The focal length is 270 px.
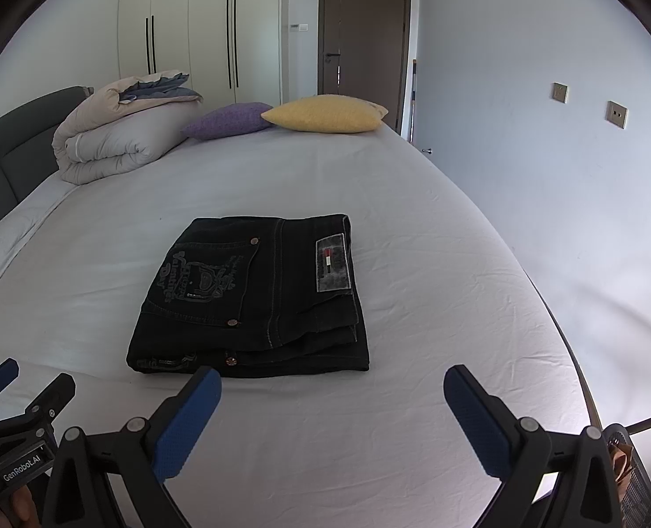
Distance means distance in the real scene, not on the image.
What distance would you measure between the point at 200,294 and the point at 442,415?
0.881 ft

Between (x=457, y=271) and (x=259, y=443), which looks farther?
(x=457, y=271)

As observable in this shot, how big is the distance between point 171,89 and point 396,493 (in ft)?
4.878

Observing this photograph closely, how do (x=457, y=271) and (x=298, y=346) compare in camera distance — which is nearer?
(x=298, y=346)

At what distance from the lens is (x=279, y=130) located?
3.274 feet

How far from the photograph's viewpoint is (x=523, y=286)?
0.970 ft

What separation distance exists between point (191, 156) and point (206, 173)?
0.853 ft

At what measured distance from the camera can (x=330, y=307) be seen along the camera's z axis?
257 millimetres

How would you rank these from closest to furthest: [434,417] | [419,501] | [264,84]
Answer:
[419,501], [434,417], [264,84]

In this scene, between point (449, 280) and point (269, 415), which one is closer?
point (269, 415)

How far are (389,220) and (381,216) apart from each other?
1.8cm

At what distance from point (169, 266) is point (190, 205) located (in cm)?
26.2

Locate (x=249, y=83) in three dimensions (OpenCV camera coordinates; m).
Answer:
(-0.727, -1.738, 2.102)

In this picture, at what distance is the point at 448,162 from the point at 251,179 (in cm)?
178.5

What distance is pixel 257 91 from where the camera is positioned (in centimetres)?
217.3

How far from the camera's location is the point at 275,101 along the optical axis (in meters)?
2.292

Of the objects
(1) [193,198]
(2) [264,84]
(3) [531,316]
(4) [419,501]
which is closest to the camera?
(4) [419,501]

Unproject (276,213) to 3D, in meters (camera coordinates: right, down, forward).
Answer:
(-0.084, -0.086, 0.453)

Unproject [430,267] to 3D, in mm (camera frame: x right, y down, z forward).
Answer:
(131, 3, 322)

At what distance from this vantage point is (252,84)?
2.114 m

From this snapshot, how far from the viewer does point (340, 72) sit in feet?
8.184

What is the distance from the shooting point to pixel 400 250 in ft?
1.145

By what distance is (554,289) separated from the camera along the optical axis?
0.849 metres
